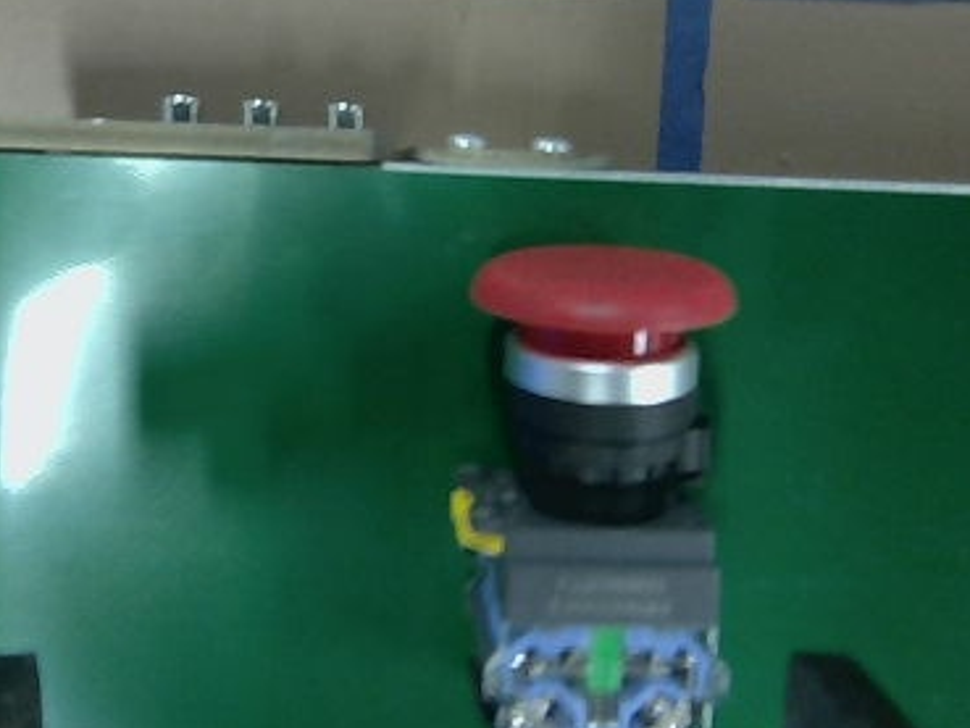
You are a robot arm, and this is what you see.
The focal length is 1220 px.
**Tell me how far into the scene the red button at (x=577, y=300) sits, measured from the camera.**
8.0in

**To get the tool pointing straight at the red button at (x=577, y=300), which way do I go and by how much?**
Right by 1.1in, then up by 1.7in

